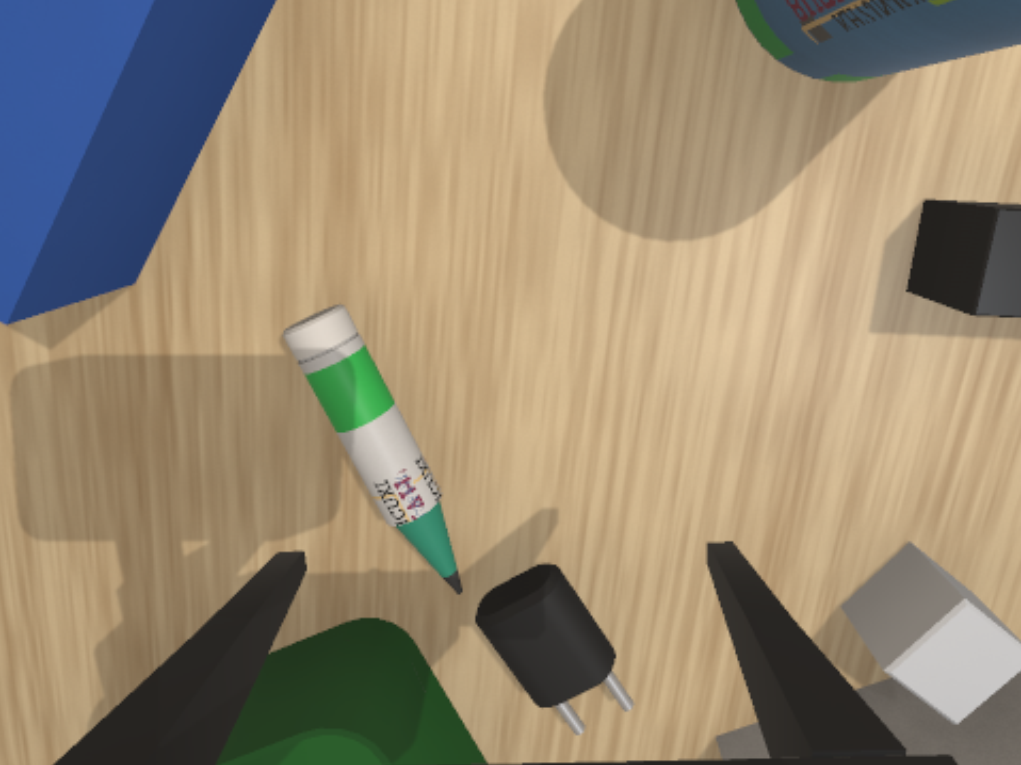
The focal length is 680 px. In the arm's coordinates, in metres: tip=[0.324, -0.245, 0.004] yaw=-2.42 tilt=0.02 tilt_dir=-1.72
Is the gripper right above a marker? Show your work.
Marker: at (374, 433)
Going straight down, the gripper lands at: (517, 410)
Offset right in the image: about -0.040 m
Offset up in the image: about 0.002 m
Image right, in the arm's axes = (cos(yaw), sin(yaw)) = (cos(-2.42), sin(-2.42)) = (-0.751, -0.661)
Image up, in the arm's axes = (-sin(yaw), cos(yaw)) = (0.661, -0.751)
Move = offset right * image right + offset up * image up = -0.040 * (-0.751, -0.661) + 0.002 * (0.661, -0.751) = (0.031, 0.025) m
New position = tip + move = (0.324, -0.245) + (0.031, 0.025) = (0.355, -0.220) m
Length of the move = sqrt(0.031^2 + 0.025^2) = 0.040 m
Lined up (within 0.02 m)? 0.040 >= 0.02, so no
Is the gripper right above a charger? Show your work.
Charger: at (548, 640)
Going straight down, the gripper lands at: (517, 410)
Offset right in the image: about 0.008 m
Offset up in the image: about -0.070 m
Image right, in the arm's axes = (cos(yaw), sin(yaw)) = (cos(-2.42), sin(-2.42)) = (-0.751, -0.661)
Image up, in the arm's axes = (-sin(yaw), cos(yaw)) = (0.661, -0.751)
Move = offset right * image right + offset up * image up = 0.008 * (-0.751, -0.661) + (-0.070) * (0.661, -0.751) = (-0.052, 0.047) m
New position = tip + move = (0.324, -0.245) + (-0.052, 0.047) = (0.272, -0.198) m
Length of the move = sqrt((-0.052)^2 + 0.047^2) = 0.070 m
Lined up (within 0.02 m)? 0.070 >= 0.02, so no
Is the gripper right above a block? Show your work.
Block: at (65, 43)
Going straight down, the gripper lands at: (517, 410)
Offset right in the image: about -0.085 m
Offset up in the image: about 0.100 m
Image right, in the arm's axes = (cos(yaw), sin(yaw)) = (cos(-2.42), sin(-2.42)) = (-0.751, -0.661)
Image up, in the arm's axes = (-sin(yaw), cos(yaw)) = (0.661, -0.751)
Move = offset right * image right + offset up * image up = -0.085 * (-0.751, -0.661) + 0.100 * (0.661, -0.751) = (0.130, -0.019) m
New position = tip + move = (0.324, -0.245) + (0.130, -0.019) = (0.454, -0.264) m
Length of the move = sqrt(0.130^2 + (-0.019)^2) = 0.131 m
Lined up (within 0.02 m)? 0.131 >= 0.02, so no
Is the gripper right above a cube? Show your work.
Cube: at (934, 633)
Going straight down, the gripper lands at: (517, 410)
Offset right in the image: about 0.120 m
Offset up in the image: about -0.060 m
Image right, in the arm's axes = (cos(yaw), sin(yaw)) = (cos(-2.42), sin(-2.42)) = (-0.751, -0.661)
Image up, in the arm's axes = (-sin(yaw), cos(yaw)) = (0.661, -0.751)
Move = offset right * image right + offset up * image up = 0.120 * (-0.751, -0.661) + (-0.060) * (0.661, -0.751) = (-0.130, -0.034) m
New position = tip + move = (0.324, -0.245) + (-0.130, -0.034) = (0.194, -0.279) m
Length of the move = sqrt((-0.130)^2 + (-0.034)^2) = 0.134 m
Lined up (within 0.02 m)? 0.134 >= 0.02, so no
